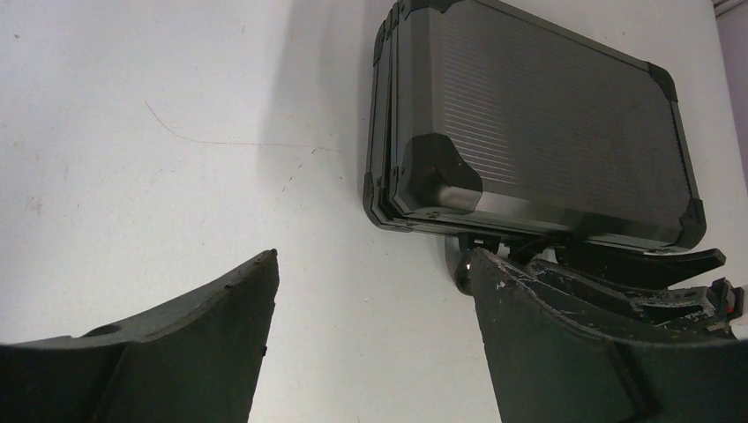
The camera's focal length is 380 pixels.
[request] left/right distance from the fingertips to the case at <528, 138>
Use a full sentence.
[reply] Taken left-right from the claw, the case at <528, 138> is located 13.1 cm to the right.
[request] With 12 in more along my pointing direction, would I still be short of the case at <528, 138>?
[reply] No.
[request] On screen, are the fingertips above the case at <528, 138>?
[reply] No.
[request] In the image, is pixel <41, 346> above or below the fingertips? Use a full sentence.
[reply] Pixel <41, 346> appears below the fingertips in the image.
